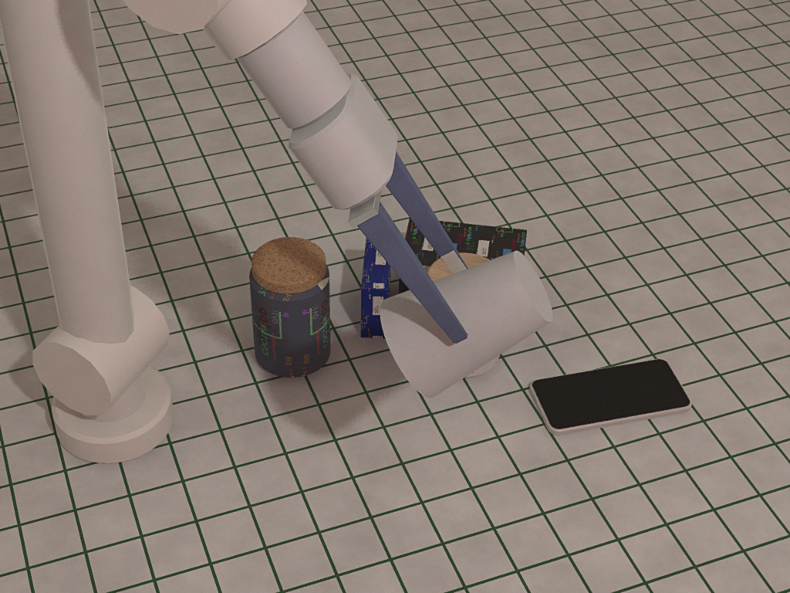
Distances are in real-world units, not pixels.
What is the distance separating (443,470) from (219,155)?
573 millimetres

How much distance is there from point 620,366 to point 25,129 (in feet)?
2.106

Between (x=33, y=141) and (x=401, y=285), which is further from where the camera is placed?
(x=401, y=285)

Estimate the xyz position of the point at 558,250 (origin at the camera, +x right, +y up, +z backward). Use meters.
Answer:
(0.187, 0.053, -1.460)

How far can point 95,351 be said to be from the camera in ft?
3.690

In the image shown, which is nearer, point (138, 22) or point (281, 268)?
point (281, 268)

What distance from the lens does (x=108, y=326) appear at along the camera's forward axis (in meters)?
1.123

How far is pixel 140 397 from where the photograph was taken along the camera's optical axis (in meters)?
1.207

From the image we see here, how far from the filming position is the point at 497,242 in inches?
53.40

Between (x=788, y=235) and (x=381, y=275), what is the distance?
1.670 ft

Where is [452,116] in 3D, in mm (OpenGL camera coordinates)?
(75, 236, -1664)

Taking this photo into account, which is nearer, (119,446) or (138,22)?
(119,446)

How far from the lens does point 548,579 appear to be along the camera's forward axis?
1.117m

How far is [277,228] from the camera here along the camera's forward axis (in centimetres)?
147.9

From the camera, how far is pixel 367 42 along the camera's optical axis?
1.801m

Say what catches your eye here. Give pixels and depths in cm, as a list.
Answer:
- cup [483,310]: 90.3 cm
- phone [609,396]: 127.5 cm

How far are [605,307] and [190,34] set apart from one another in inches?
30.30

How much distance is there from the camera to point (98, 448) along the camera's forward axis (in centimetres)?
118.8
